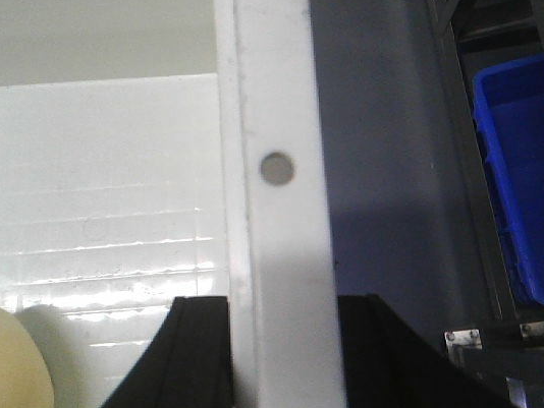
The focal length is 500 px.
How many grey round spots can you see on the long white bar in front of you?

There is one grey round spot on the white bar.

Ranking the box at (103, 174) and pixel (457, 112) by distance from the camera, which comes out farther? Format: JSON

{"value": "pixel (457, 112)"}

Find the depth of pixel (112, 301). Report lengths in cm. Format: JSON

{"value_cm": 29.7}

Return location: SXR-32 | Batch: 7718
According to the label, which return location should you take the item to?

The item should go to return location SXR-32.

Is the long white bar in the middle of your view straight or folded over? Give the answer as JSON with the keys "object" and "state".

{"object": "long white bar", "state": "straight"}

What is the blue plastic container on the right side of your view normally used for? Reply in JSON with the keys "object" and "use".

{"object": "blue plastic container", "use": "holding or storing items"}

